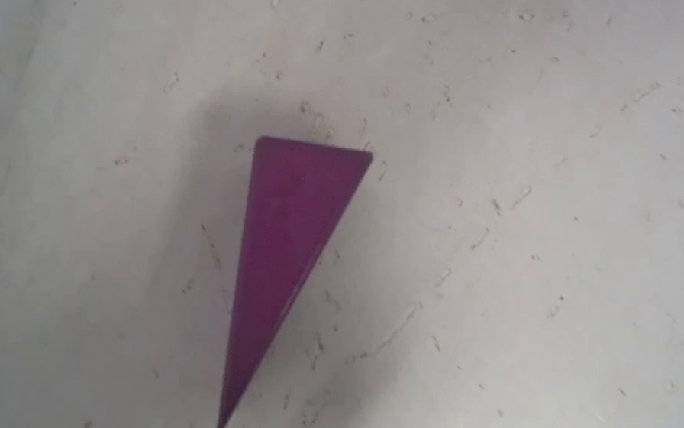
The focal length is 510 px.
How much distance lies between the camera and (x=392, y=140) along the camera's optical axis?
0.145 meters

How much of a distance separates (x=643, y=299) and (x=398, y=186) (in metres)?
0.078

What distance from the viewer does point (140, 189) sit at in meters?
0.138

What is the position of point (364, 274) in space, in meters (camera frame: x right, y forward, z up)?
(0.006, 0.140, -0.016)

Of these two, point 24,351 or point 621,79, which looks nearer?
point 24,351

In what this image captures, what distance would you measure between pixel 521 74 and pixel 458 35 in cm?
2.1

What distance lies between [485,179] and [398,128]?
29 millimetres

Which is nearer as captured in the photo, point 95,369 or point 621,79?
point 95,369

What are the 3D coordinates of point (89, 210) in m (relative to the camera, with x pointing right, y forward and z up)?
(-0.065, 0.136, 0.001)

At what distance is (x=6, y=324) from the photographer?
13.1 cm

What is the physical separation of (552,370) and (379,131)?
0.259 feet

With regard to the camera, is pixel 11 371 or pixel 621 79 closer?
pixel 11 371

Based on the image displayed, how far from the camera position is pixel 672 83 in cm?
15.5

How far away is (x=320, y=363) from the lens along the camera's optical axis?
0.136m

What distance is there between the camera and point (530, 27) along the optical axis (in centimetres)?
15.4

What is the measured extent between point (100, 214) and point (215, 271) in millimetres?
33

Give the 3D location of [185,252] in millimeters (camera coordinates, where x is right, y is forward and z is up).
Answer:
(-41, 136, -10)

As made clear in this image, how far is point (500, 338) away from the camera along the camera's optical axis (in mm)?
141

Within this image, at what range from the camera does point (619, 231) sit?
148mm

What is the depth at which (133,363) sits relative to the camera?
13.2 cm

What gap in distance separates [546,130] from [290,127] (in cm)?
7.5
